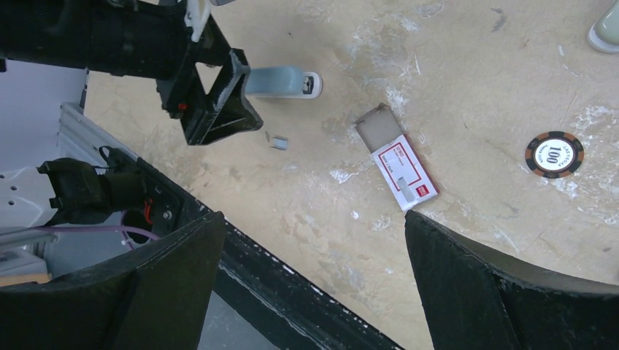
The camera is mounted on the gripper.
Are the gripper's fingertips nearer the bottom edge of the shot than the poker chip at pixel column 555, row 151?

Yes.

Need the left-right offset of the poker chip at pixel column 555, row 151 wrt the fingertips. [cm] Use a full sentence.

Seen from the wrist camera, the poker chip at pixel column 555, row 151 is offset from the fingertips by 20.3 centimeters to the right.

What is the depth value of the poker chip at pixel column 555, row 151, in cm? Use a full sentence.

From where the picture was taken, the poker chip at pixel column 555, row 151 is about 26.2 centimeters away.

